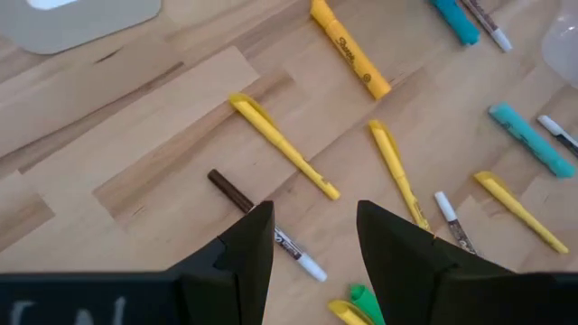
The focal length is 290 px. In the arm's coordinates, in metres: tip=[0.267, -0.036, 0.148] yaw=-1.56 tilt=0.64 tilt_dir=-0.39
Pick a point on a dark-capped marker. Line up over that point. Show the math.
Dark-capped marker: pixel (237, 195)
Spot straight below the gripper: (253, 226)
Error right in the image: about -0.016 m
Error up in the image: about 0.026 m
Image right, in the arm's axes = (cos(yaw), sin(yaw)) = (cos(-1.56), sin(-1.56)) = (0.011, -1.000)
Image up, in the arm's axes = (-sin(yaw), cos(yaw)) = (1.000, 0.011)
Move = error right * image right + error up * image up = -0.016 * (0.011, -1.000) + 0.026 * (1.000, 0.011) = (0.026, 0.016) m
Target = tip + move = (0.267, -0.036) + (0.026, 0.016) = (0.293, -0.020) m
Distance to move = sqrt(0.026^2 + 0.016^2) = 0.031 m
Lined up before the move (within 0.02 m)? 0.031 >= 0.02, so no
